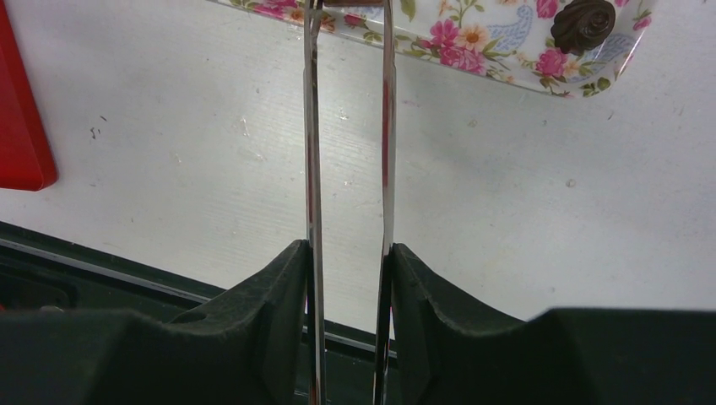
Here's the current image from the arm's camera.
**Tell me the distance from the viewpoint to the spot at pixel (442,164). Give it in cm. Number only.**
24.7

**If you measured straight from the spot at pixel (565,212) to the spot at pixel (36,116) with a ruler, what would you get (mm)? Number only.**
385

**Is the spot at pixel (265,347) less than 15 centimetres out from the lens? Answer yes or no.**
Yes

